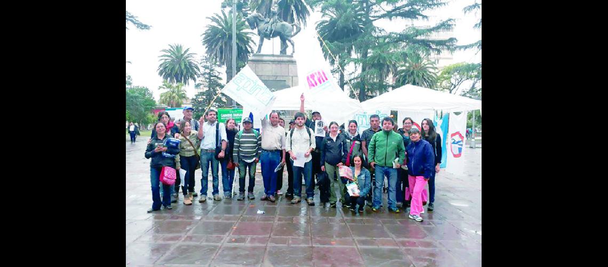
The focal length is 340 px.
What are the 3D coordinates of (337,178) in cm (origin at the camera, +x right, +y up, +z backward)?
(63, -82, -621)

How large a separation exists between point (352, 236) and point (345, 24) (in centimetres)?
2257

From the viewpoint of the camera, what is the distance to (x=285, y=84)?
1652cm

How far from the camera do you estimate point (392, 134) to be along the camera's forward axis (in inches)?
226

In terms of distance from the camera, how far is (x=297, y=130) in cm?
634

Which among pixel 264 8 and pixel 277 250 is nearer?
pixel 277 250

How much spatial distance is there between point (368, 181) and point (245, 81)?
9.78ft

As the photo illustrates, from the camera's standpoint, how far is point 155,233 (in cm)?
450

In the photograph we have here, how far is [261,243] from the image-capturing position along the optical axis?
4.17 m

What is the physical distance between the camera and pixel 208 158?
6445mm

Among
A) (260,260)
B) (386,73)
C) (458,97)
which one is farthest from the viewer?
(386,73)

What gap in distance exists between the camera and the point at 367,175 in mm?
5887

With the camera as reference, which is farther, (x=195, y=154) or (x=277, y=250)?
(x=195, y=154)

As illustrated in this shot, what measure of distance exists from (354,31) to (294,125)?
69.8ft

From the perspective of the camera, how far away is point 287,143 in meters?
6.39

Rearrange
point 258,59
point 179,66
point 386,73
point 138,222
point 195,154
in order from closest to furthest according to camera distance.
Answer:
point 138,222
point 195,154
point 258,59
point 386,73
point 179,66

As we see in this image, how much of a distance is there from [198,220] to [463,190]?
251 inches

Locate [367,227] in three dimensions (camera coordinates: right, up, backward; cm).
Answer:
(92, -137, -489)

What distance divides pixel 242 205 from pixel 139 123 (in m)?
32.9

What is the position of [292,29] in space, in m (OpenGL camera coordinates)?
(-0.69, 6.00, -19.33)

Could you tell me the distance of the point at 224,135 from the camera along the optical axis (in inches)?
255

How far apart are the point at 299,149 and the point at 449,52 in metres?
24.8

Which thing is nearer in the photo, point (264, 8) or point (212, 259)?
point (212, 259)
